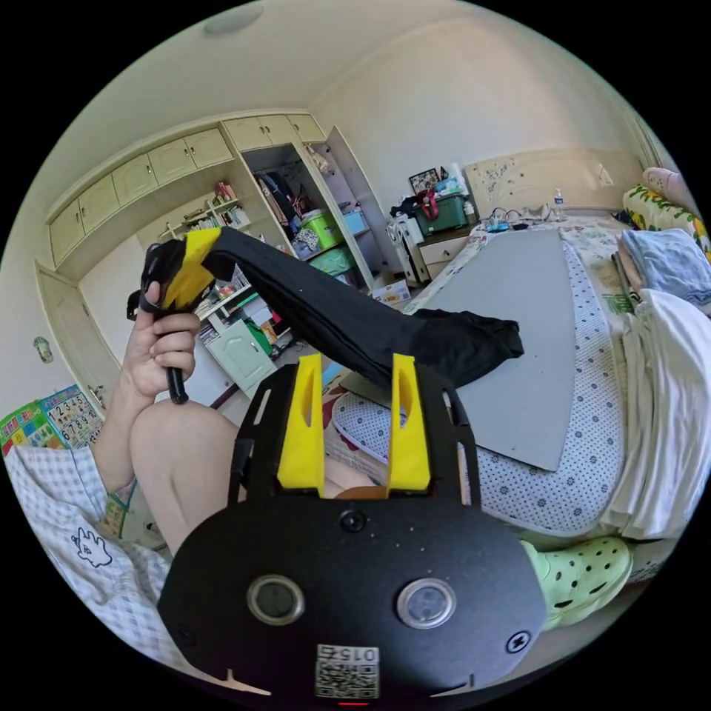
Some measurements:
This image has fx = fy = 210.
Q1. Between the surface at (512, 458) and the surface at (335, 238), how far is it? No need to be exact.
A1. Close to 332 centimeters.

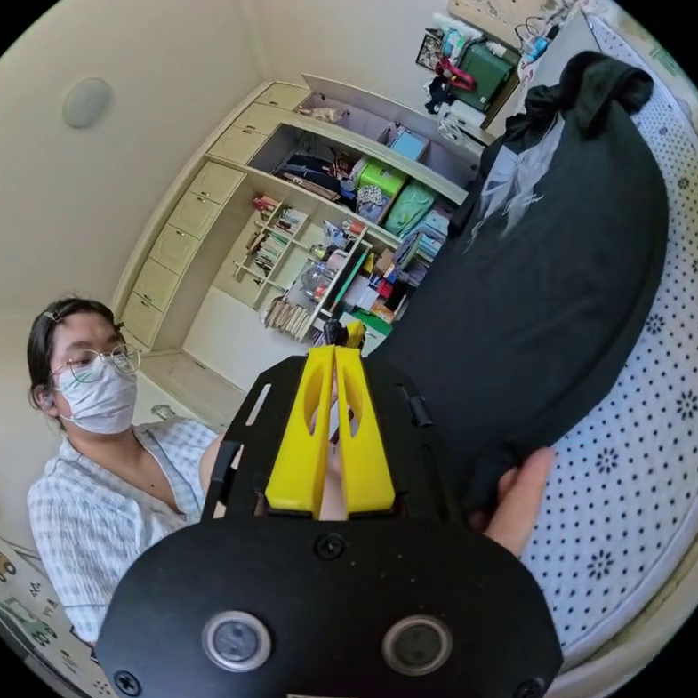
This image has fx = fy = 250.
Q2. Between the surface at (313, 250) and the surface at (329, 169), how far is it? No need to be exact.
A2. Close to 115 centimeters.

